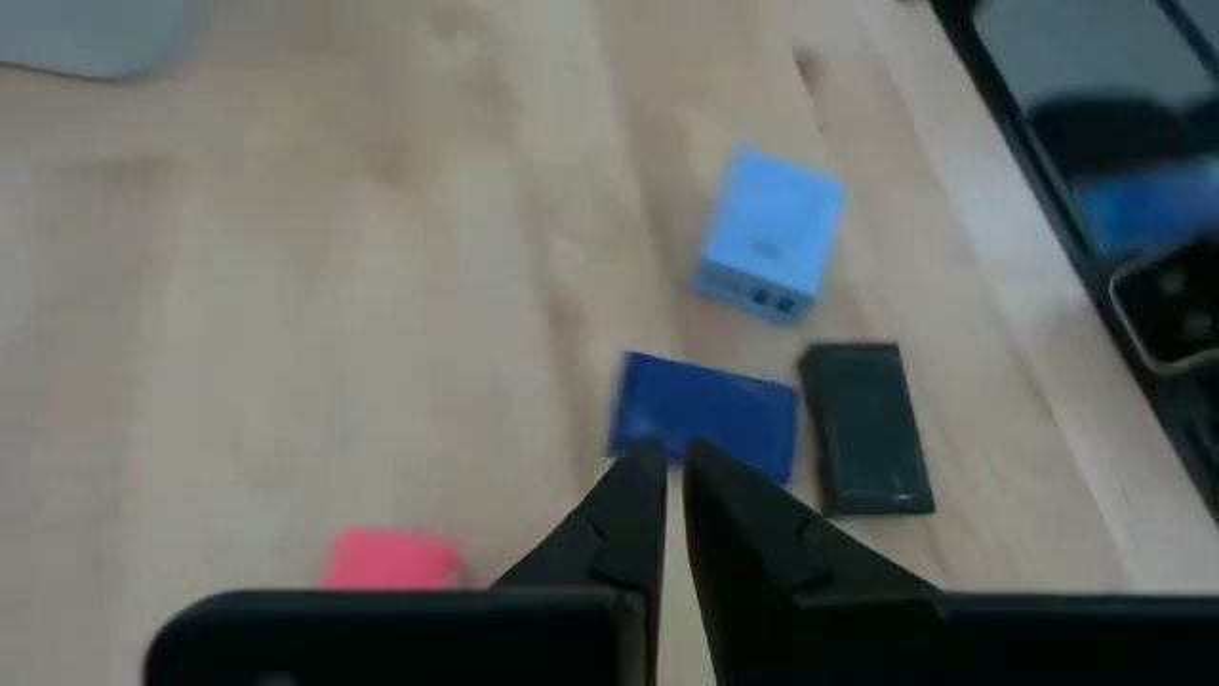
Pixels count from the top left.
In the real world, how wide is the light blue block located at (768, 244)? Measure in cm. Number only. Answer: 4.5
Estimate how far from the lens the light blue block located at (768, 244) is. Measure in cm. Number only. Answer: 22.5
How far off is the dark blue block located at (682, 401) from whoever took this picture? Measure in cm. Number only. Answer: 20.9
